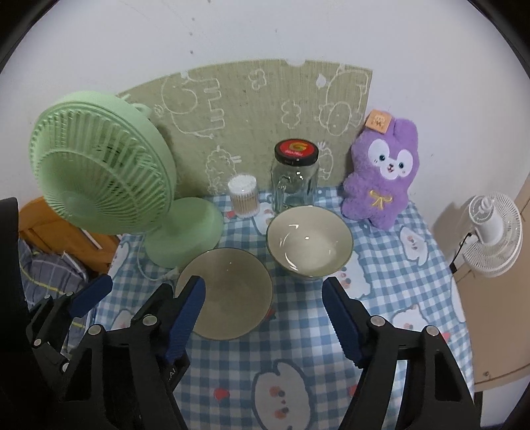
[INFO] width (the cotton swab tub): 5cm
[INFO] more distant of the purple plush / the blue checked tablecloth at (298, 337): The purple plush
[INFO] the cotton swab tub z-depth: 36cm
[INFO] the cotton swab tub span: 8cm
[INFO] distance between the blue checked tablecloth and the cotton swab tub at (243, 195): 25cm
